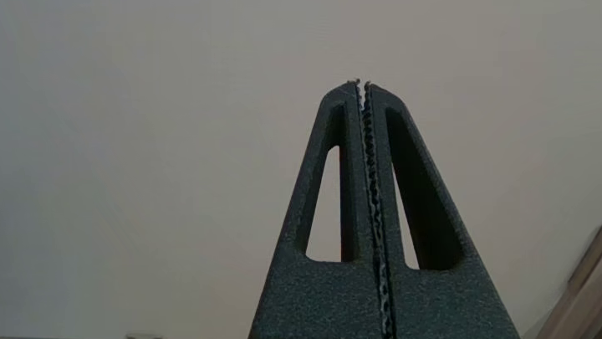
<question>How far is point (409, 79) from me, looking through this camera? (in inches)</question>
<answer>Close to 21 inches.</answer>
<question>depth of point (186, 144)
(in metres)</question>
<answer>It's roughly 0.59 metres from the lens.</answer>
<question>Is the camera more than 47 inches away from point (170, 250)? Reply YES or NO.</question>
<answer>NO</answer>
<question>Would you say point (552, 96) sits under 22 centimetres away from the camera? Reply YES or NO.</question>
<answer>NO</answer>
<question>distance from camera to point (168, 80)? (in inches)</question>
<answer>Estimated at 21 inches.</answer>
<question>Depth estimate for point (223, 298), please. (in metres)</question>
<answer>0.77 metres.</answer>
